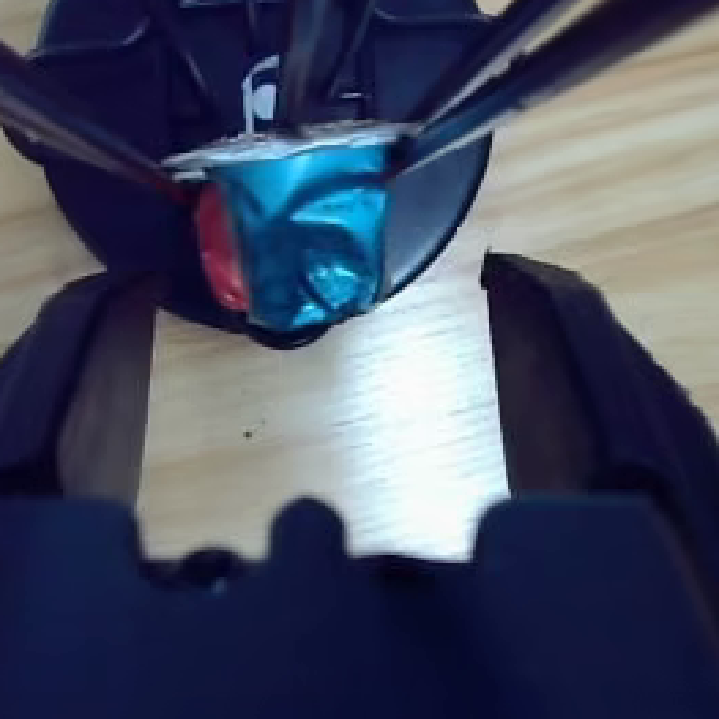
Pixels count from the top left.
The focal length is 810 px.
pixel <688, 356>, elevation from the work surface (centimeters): 0.0
